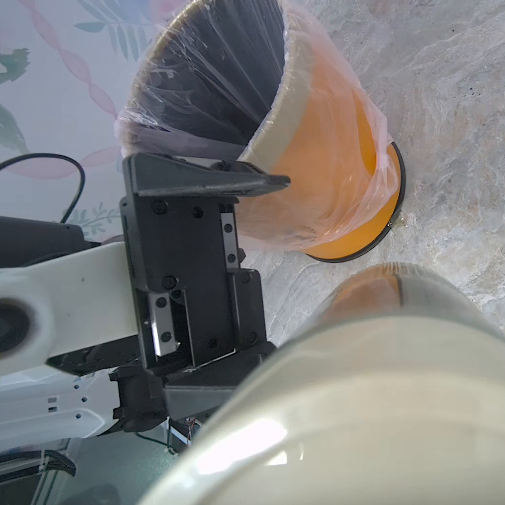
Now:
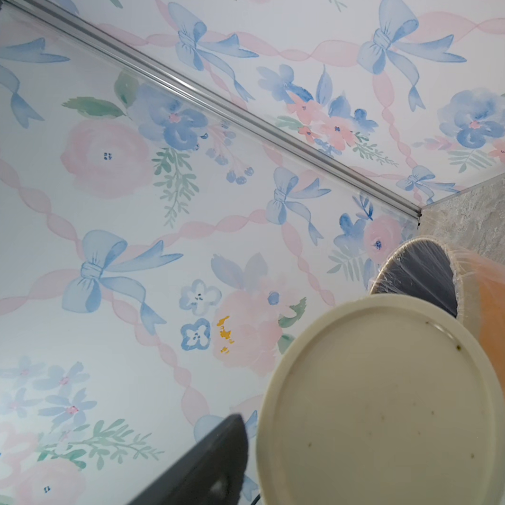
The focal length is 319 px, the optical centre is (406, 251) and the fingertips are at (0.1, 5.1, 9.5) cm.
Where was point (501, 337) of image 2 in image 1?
[327, 122]
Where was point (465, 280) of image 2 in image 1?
[299, 38]
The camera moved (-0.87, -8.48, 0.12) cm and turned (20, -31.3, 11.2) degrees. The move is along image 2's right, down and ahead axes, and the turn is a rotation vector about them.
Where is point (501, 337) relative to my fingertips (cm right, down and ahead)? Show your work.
Same point in image 1: (327, 122)
Lens distortion: small, but non-square pixels can throw off triangulation
Depth ≈ 33.4 cm
Right of the camera ≈ 10.0 cm
Down from the camera ≈ 8.4 cm
Offset = (right, down, depth) − fingertips = (10.0, 8.4, 33.4) − (0.1, 5.1, 9.5) = (9.9, 3.3, 23.9) cm
Between the fingers? no
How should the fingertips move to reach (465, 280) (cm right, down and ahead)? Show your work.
Same point in image 1: (299, 38)
Lens distortion: small, but non-square pixels can throw off triangulation
Depth ≈ 33.4 cm
Right of the camera ≈ 6.2 cm
Down from the camera ≈ 2.8 cm
Offset = (right, down, depth) − fingertips = (6.2, 2.8, 33.4) − (0.1, 5.1, 9.5) = (6.1, -2.3, 23.9) cm
Between the fingers? no
